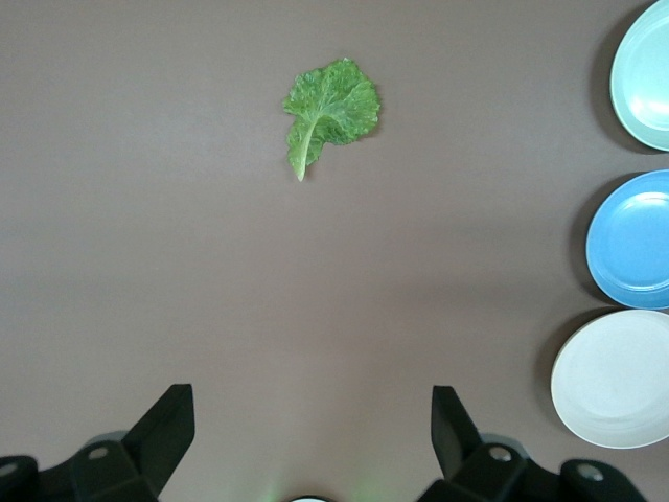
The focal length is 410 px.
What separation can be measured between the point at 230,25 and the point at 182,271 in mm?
361

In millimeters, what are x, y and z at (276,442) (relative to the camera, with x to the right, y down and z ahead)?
(-103, 314, 676)

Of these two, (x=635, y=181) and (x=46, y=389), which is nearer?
(x=635, y=181)

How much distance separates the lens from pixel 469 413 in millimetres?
650

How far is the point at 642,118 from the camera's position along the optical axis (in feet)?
1.775

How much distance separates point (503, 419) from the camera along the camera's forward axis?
64.9cm

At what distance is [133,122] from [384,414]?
1.935 ft

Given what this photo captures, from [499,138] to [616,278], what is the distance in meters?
0.268

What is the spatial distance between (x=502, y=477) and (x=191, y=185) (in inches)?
23.07

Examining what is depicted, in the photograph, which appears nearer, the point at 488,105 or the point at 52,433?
the point at 488,105

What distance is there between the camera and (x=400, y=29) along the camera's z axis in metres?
0.545

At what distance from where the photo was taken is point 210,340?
646 mm

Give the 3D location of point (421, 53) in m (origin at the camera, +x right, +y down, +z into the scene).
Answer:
(0.115, -0.275, 0.550)

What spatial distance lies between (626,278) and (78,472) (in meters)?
0.689

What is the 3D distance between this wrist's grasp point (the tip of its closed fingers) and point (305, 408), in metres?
0.533

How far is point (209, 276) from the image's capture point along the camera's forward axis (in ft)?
2.051

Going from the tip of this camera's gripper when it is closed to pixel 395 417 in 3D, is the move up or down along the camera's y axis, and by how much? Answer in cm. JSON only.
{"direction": "down", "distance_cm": 20.2}

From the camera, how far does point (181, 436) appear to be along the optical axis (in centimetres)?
14.1

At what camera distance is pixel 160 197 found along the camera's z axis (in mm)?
604

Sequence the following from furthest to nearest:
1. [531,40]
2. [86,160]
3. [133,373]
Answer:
[133,373], [86,160], [531,40]

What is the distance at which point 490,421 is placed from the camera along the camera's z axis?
25.62 inches

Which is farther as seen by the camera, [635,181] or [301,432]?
[301,432]

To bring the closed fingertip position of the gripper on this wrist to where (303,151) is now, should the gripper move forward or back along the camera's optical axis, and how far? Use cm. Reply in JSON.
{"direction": "forward", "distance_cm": 40.4}

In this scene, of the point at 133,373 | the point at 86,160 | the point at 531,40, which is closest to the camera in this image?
the point at 531,40

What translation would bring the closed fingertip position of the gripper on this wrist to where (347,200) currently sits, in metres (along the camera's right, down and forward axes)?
(0.025, -0.143, 0.429)

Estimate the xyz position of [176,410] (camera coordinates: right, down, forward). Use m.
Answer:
(-0.054, 0.052, 0.135)

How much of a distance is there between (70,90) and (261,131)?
284 millimetres
